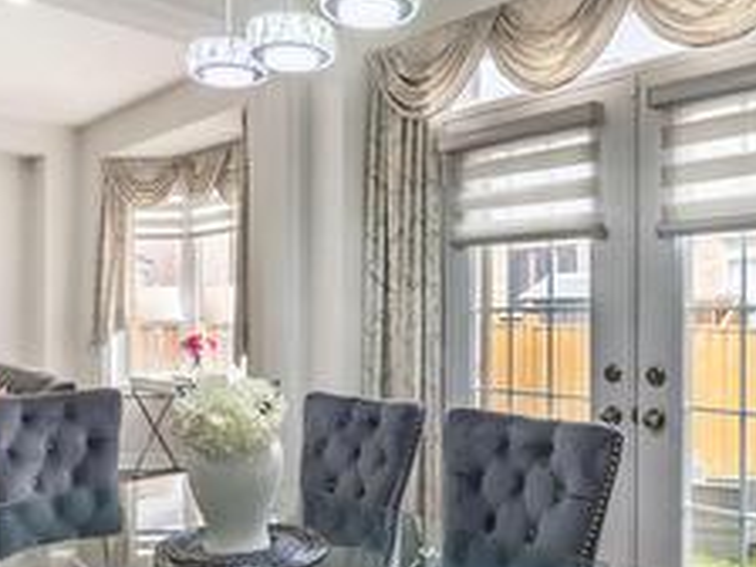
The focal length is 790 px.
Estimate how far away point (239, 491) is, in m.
1.812
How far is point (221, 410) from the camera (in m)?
1.739
